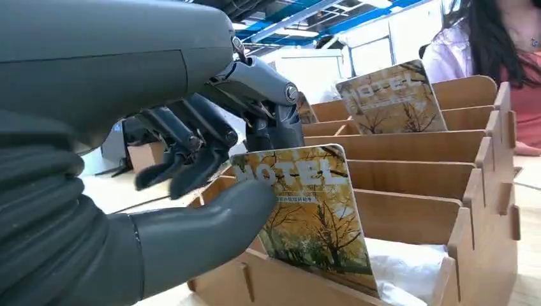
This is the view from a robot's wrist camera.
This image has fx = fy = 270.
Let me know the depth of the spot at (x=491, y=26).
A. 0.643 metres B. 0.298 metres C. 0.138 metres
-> A
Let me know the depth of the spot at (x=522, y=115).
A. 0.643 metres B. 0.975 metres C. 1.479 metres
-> A
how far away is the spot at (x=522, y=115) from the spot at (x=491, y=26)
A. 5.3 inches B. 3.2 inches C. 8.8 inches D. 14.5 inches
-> C
